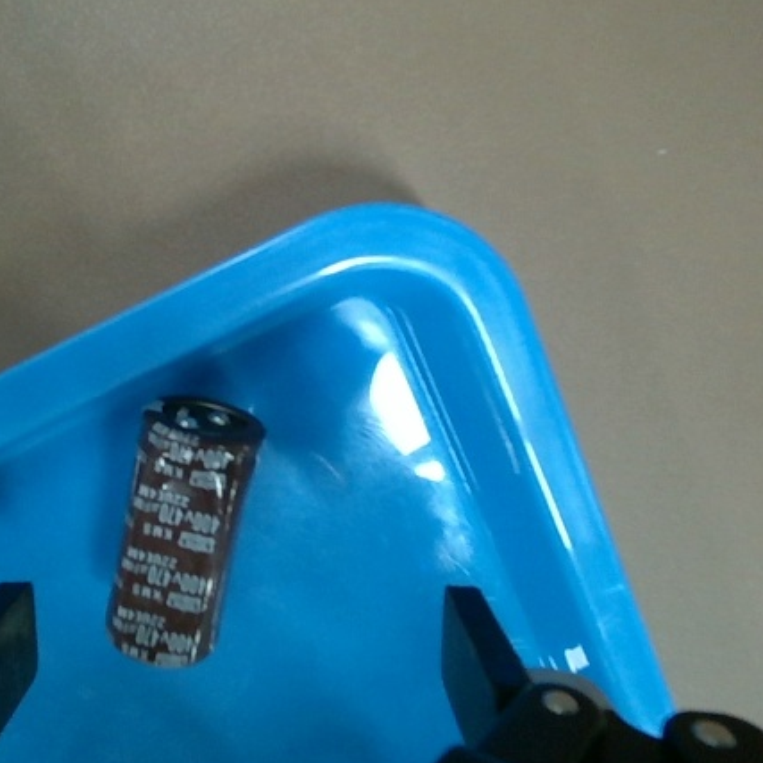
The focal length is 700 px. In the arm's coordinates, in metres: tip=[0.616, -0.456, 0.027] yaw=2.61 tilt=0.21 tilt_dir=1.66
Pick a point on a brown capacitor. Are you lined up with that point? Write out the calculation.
Brown capacitor: at (177, 535)
Going straight down, the gripper lands at: (231, 556)
Error right in the picture ≈ -0.013 m
Error up in the picture ≈ 0.022 m
Picture right, in the arm's axes = (cos(yaw), sin(yaw)) = (cos(2.61), sin(2.61)) = (-0.862, 0.507)
Picture up, in the arm's axes = (-sin(yaw), cos(yaw)) = (-0.507, -0.862)
Move = error right × picture right + error up × picture up = -0.013 × (-0.862, 0.507) + 0.022 × (-0.507, -0.862) = (0.000, -0.026) m
Target = tip + move = (0.616, -0.456) + (0.000, -0.026) = (0.616, -0.482) m
Length of the move = √(0.000² + (-0.026)²) = 0.026 m
Lined up (within 0.02 m)? 0.026 ≥ 0.02, so no
